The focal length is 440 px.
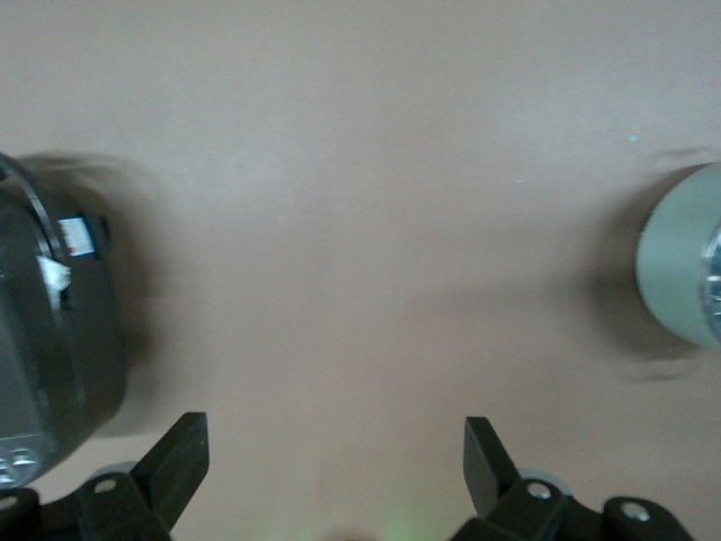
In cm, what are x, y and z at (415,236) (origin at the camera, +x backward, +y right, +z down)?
(-60.0, 7.0, -5.4)

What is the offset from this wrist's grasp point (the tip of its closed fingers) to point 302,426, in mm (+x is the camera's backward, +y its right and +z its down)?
(-494, -83, 166)

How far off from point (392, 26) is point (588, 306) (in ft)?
1.511

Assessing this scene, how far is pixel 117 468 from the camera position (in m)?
0.676

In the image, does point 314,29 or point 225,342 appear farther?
point 225,342

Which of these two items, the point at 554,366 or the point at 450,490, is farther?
the point at 450,490

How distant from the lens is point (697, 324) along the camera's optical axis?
19.48 inches

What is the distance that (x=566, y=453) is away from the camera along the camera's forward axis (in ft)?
2.165

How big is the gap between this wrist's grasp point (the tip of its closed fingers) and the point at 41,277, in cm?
44.2

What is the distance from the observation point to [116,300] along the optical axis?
22.94 inches

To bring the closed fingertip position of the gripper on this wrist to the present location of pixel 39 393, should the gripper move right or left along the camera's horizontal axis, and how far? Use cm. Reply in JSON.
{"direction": "left", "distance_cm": 32.6}

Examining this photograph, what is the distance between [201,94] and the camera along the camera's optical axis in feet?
1.864

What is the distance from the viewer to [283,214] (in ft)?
1.960

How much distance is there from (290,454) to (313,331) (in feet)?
0.665

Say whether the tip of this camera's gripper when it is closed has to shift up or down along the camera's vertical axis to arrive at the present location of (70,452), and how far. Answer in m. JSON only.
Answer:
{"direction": "down", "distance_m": 0.144}

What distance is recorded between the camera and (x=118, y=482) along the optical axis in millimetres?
106

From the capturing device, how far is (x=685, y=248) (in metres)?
0.491

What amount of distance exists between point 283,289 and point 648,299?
49.7cm

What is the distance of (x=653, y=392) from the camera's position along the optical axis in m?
0.639

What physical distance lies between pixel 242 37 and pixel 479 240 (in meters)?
0.407

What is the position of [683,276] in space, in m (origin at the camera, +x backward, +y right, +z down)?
(-0.494, 0.364, 0.002)

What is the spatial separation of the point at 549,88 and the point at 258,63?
377 mm

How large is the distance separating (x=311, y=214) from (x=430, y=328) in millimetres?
232

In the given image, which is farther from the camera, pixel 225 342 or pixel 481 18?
pixel 225 342

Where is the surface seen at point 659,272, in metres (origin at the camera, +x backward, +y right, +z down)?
(-0.536, 0.366, -0.004)
